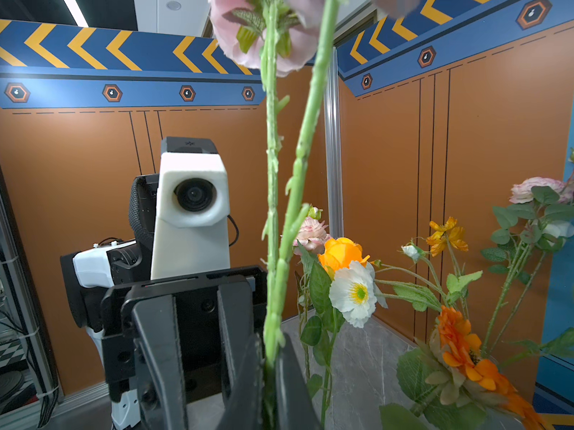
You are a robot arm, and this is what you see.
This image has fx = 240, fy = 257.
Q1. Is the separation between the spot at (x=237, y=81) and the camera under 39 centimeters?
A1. no

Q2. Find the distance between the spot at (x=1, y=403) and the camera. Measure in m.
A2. Roughly 0.655 meters from the viewpoint.

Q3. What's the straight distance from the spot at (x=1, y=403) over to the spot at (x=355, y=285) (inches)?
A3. roughly 42.0 inches

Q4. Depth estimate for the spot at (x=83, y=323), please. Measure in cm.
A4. 39.0 centimeters from the camera.

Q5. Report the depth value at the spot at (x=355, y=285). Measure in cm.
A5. About 30.1 centimeters from the camera.

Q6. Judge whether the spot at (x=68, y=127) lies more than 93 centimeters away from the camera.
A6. no

